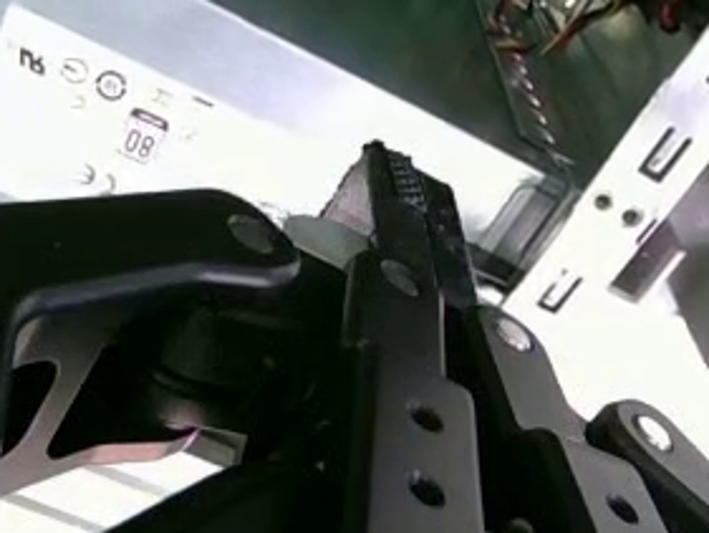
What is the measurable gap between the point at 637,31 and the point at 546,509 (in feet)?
0.63

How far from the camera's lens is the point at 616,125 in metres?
0.25

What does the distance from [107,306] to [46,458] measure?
17 mm

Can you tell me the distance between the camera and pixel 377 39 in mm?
237

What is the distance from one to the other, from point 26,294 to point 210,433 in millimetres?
39

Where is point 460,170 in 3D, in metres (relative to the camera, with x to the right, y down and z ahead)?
(0.023, -0.021, 0.219)

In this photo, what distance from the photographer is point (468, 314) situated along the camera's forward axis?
127 millimetres

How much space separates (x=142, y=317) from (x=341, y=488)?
0.03 m

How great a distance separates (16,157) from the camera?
0.22 m

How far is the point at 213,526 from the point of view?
0.08 m

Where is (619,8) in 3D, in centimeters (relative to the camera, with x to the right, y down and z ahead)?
(6.8, -6.6, 26.0)

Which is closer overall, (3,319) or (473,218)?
(3,319)

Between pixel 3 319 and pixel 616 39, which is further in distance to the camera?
pixel 616 39

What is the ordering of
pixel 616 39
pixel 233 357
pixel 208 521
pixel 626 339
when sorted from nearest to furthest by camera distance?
pixel 208 521 → pixel 233 357 → pixel 616 39 → pixel 626 339

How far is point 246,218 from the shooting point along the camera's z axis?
116 mm

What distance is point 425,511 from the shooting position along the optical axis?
0.08 metres

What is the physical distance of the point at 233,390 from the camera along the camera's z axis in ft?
0.36

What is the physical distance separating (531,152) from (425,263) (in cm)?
10.4

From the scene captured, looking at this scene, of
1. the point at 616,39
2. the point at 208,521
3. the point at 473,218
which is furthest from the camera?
the point at 616,39

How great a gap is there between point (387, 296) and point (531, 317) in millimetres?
112

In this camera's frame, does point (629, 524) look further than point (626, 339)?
No

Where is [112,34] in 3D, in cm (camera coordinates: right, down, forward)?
(-5.0, -4.8, 20.4)

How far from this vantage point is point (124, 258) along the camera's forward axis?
9.9 cm
